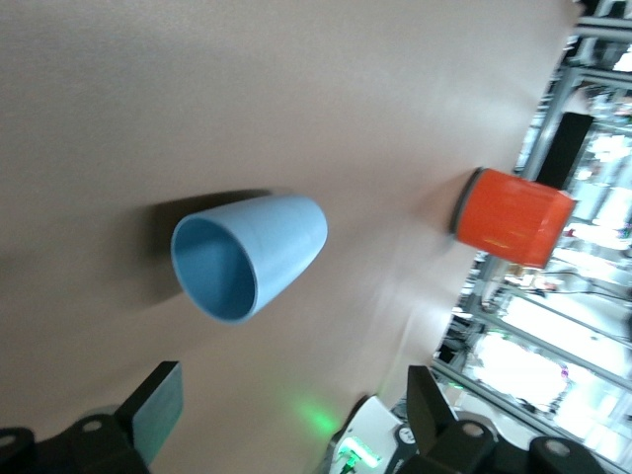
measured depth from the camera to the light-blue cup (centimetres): 28.7
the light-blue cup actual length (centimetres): 11.6
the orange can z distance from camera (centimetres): 76.9
